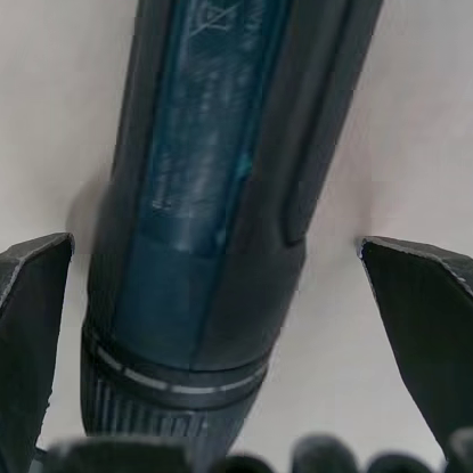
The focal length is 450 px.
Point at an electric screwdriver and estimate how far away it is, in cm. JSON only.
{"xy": [255, 19], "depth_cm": 5.8}
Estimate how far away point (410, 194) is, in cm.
9.6
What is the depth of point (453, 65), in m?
0.084
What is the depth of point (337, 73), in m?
0.065
